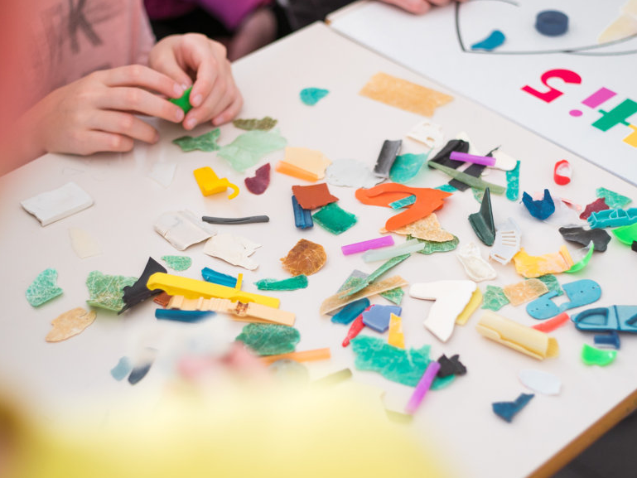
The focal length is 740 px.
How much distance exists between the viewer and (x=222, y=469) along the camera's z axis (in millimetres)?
493

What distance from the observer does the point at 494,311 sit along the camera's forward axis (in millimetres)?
585

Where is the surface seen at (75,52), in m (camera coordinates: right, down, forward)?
(-0.31, -0.24, 0.96)

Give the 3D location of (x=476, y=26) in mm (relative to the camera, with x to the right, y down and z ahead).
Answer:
(198, -266, 916)

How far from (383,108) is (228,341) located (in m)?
0.35

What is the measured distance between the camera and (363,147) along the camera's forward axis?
2.50 ft

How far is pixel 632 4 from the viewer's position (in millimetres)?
914

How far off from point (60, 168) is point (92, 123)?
0.19 feet

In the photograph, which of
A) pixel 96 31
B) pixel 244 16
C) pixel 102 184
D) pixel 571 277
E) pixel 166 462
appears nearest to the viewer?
pixel 166 462

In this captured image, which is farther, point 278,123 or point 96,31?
point 96,31

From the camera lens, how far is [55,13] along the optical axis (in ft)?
2.95

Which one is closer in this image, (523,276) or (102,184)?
(523,276)

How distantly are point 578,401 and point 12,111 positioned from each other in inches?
16.3

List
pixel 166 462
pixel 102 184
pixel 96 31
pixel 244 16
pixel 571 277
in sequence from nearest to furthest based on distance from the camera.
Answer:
pixel 166 462 < pixel 571 277 < pixel 102 184 < pixel 96 31 < pixel 244 16

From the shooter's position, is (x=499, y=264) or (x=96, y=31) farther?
(x=96, y=31)

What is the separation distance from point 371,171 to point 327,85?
17cm

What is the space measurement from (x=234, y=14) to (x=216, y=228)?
2.55 ft

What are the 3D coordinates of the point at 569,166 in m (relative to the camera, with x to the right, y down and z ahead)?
(0.24, -0.07, 0.70)

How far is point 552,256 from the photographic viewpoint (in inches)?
24.4

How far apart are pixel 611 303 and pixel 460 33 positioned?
0.46 m

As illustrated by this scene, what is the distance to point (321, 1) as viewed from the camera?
118cm

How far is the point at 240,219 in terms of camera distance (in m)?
0.69

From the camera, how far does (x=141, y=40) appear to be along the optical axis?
109 cm
